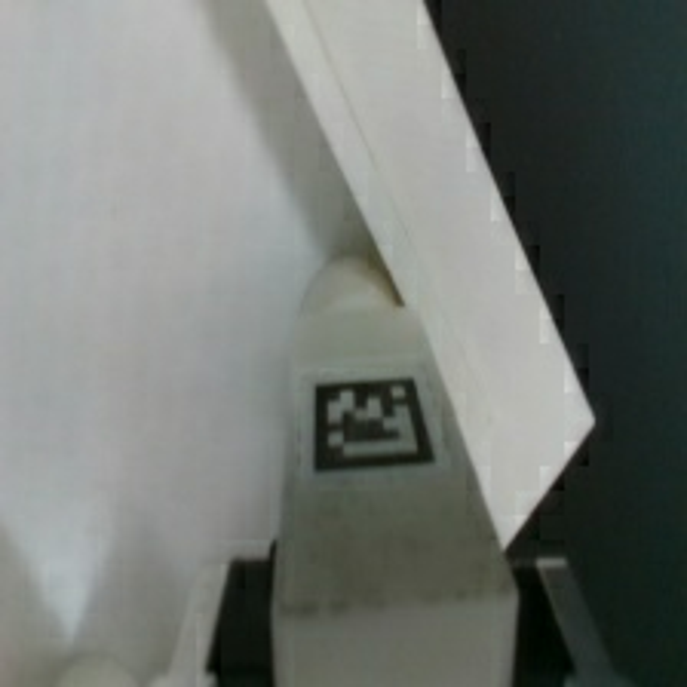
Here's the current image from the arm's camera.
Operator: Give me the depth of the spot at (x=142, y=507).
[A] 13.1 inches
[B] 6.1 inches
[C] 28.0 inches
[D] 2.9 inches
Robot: [B] 6.1 inches
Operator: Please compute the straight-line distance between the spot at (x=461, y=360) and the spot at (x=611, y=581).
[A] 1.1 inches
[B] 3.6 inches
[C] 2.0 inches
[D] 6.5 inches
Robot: [B] 3.6 inches
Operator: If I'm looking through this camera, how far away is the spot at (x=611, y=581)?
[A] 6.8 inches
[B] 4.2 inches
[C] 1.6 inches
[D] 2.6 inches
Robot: [A] 6.8 inches
